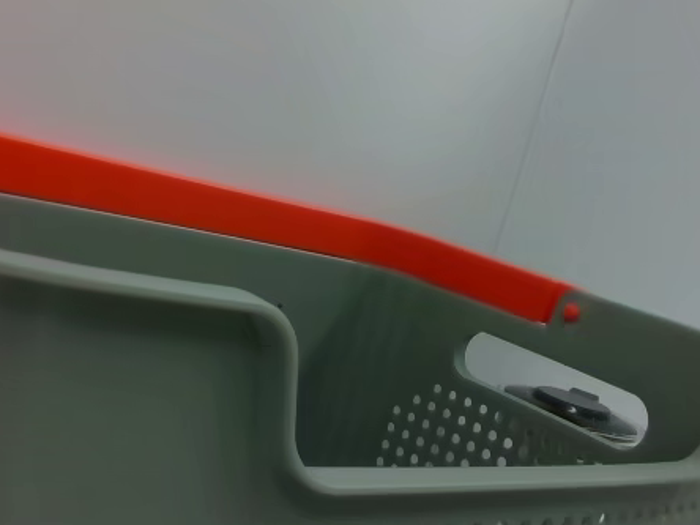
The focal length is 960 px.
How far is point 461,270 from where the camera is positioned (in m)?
0.504

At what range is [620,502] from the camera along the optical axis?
286 millimetres

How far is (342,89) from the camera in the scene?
1.646 feet

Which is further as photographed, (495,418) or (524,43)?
(524,43)

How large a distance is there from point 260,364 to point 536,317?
312 mm

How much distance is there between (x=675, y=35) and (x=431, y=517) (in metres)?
0.555

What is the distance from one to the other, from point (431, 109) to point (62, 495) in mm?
416

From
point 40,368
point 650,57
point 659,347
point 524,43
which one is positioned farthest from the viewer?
point 650,57

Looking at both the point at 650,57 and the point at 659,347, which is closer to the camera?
the point at 659,347

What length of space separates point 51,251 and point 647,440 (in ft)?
0.887

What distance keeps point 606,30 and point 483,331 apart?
0.256 meters

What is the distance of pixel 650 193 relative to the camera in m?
0.730

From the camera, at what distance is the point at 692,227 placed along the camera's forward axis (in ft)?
2.585

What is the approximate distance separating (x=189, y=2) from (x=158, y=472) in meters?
0.299

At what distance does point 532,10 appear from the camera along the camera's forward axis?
583mm

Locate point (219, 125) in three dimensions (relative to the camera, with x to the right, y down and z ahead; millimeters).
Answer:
(-62, -65, 458)

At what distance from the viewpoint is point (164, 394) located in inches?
6.78

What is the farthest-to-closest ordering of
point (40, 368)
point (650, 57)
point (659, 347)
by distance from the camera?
point (650, 57) → point (659, 347) → point (40, 368)

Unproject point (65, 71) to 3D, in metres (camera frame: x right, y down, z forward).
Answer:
(-0.117, -0.079, 0.403)

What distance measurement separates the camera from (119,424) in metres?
0.169

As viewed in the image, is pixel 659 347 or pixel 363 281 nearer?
pixel 659 347

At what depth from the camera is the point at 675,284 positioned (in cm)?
79.7

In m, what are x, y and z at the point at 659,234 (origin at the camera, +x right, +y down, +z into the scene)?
(0.243, -0.022, 0.757)
